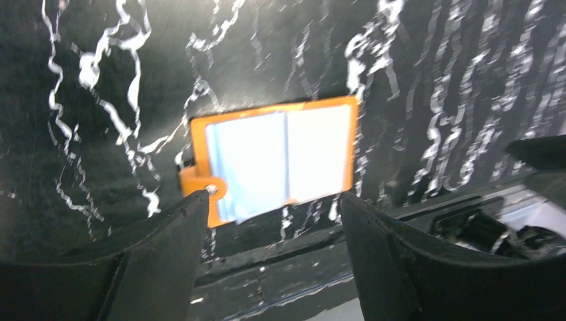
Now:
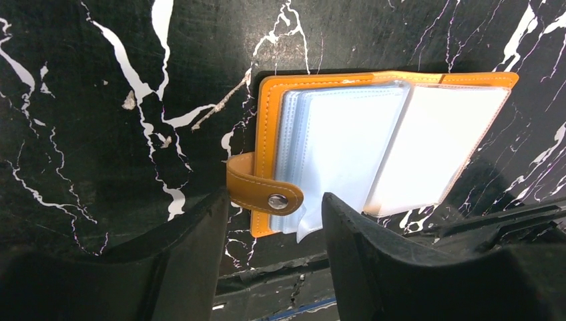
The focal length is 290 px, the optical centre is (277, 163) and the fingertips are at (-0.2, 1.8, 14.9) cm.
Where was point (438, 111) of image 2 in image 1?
[309, 125]
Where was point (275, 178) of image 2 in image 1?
[212, 179]
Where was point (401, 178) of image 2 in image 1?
[304, 173]
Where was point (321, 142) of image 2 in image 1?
[234, 153]
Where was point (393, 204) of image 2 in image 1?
[306, 194]
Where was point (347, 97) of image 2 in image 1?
[243, 124]
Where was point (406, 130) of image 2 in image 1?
[294, 140]
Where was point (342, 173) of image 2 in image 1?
[258, 176]
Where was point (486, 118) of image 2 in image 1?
[344, 127]
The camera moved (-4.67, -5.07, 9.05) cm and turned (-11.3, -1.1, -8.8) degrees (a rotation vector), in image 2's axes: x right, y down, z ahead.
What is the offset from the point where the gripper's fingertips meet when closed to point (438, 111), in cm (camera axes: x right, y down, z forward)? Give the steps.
In image 1: (309, 125)
Lens distortion: small
Without the rotation = (309, 125) rotated by (11.3, 1.1, 8.8) degrees = (326, 71)
Disparity in x = 326 - 438 = -112 px
Pixels from centre = 326 - 277 = 49 px
Depth = (focal length * move right - pixels from centre * move ahead) / disparity = (290 * (-4.67) - 49 * 9.05) / (-112) = (-1354.3 - 443.45) / (-112) = -1797.75 / (-112) = 16.1 cm
Right of the camera = (x - centre x) * depth / focal length = (438 - 277) * 16.1 / 290 = 8.9 cm
Down from the camera = (y - centre y) * depth / focal length = (111 - 163) * 16.1 / 290 = -2.9 cm
From the fingertips = (right, down, depth) - fingertips = (8.9, -2.9, 16.1) - (-0.2, 1.8, 14.9) = (9.1, -4.7, 1.2) cm
Between the fingers? no
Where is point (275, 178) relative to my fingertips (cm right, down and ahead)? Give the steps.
In image 1: (212, 179)
Lens distortion: small
Without the rotation = (212, 179) rotated by (11.3, 1.1, 8.8) degrees = (220, 112)
Disparity in y = 112 - 178 = -66 px
Pixels from centre = 112 - 163 = -51 px
Depth = (focal length * move down - pixels from centre * move ahead) / disparity = (290 * (-5.07) - (-51) * 9.05) / (-66) = (-1470.3 - (-461.55)) / (-66) = -1008.75 / (-66) = 15.3 cm
Right of the camera = (x - centre x) * depth / focal length = (275 - 277) * 15.3 / 290 = -0.1 cm
Down from the camera = (y - centre y) * depth / focal length = (178 - 163) * 15.3 / 290 = 0.8 cm
From the fingertips = (right, down, depth) - fingertips = (-0.1, 0.8, 15.3) - (-0.2, 1.8, 14.9) = (0.1, -1.0, 0.4) cm
Between the fingers? maybe
